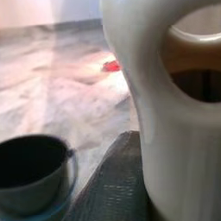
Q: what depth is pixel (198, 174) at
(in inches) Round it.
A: Roughly 2 in.
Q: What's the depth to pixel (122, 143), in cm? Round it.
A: That's 8 cm.
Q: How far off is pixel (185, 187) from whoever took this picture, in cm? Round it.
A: Maybe 6 cm.
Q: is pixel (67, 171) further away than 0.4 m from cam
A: Yep.
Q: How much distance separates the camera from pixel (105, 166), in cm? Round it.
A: Its depth is about 7 cm.
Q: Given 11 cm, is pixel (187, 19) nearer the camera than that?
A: Yep.
